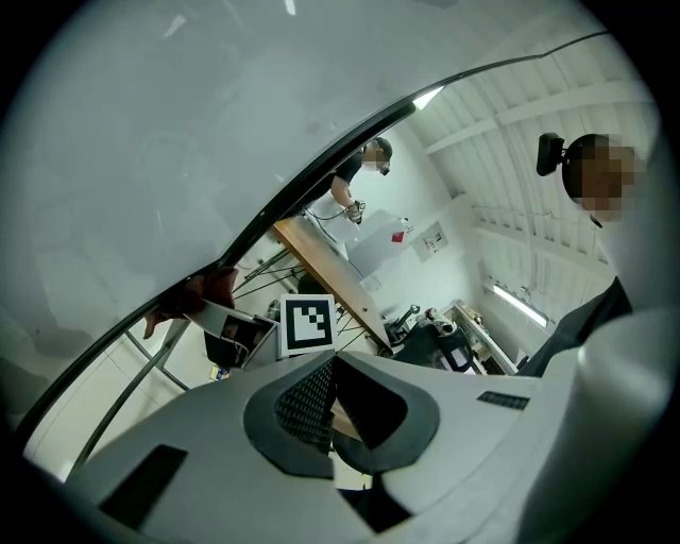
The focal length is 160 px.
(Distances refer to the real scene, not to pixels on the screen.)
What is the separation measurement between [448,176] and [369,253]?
6.365ft

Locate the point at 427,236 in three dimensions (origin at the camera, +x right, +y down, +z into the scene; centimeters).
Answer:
(148.8, -53.3, 241.1)

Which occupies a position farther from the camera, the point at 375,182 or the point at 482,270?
the point at 482,270

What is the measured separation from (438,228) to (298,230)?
2444mm

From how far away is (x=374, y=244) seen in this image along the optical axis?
2032mm

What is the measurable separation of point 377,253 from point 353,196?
37.40 inches

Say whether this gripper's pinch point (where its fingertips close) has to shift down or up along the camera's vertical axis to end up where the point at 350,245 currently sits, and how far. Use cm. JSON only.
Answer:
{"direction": "up", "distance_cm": 34.5}

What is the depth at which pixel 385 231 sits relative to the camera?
197.3 centimetres

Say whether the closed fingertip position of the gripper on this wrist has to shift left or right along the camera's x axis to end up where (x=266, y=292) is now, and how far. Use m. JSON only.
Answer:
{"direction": "left", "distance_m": 0.687}

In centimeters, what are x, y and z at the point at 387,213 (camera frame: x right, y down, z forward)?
(71.8, -80.0, 217.6)

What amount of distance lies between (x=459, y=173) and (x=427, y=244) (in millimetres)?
1266

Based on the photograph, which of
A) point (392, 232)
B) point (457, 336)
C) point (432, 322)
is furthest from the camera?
point (392, 232)

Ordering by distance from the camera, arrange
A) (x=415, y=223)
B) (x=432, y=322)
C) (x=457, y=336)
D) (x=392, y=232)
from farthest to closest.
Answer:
(x=415, y=223), (x=392, y=232), (x=432, y=322), (x=457, y=336)

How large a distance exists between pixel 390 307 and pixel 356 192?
212.0cm

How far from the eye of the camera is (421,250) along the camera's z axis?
249.7cm

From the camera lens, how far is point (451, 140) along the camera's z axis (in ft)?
4.712

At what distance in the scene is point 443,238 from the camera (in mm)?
2429

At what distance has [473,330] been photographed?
2784 millimetres

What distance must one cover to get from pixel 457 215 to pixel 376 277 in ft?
5.810

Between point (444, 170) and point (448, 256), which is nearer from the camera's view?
point (444, 170)

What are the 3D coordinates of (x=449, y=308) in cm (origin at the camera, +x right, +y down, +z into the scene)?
(253.0, 89.7, 311.9)

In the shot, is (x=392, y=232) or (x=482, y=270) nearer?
(x=392, y=232)

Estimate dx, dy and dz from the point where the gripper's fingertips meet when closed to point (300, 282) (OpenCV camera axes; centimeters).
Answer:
(-46.0, 11.0, 181.9)

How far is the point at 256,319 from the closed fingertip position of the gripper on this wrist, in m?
0.123

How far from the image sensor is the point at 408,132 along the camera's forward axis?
185.9cm

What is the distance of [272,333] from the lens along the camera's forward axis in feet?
0.538

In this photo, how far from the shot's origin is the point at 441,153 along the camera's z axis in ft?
6.305
